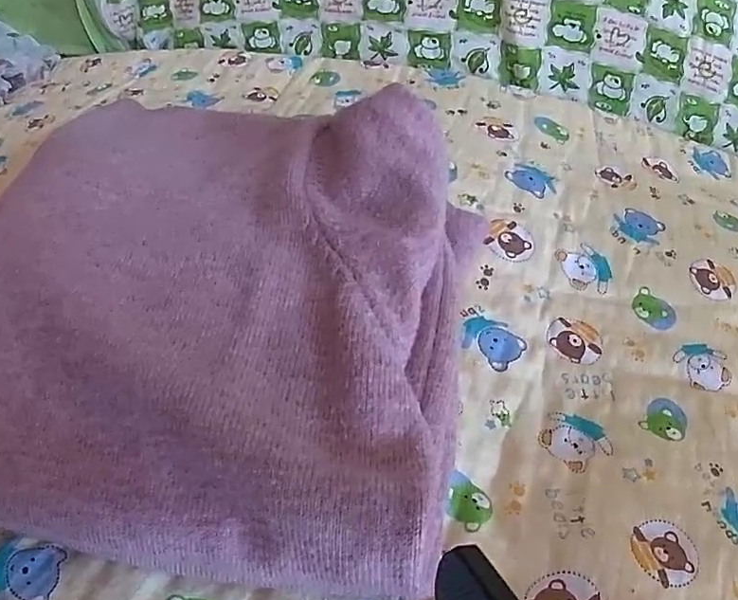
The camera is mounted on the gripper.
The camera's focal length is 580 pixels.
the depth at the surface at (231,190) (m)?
About 0.284 metres
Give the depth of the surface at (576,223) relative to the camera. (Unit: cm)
About 35.5 centimetres
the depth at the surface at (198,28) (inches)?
About 20.7 inches
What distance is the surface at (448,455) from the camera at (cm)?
About 21.3 centimetres
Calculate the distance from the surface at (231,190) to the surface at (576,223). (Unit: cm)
About 21.3 centimetres
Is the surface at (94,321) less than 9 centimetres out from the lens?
No
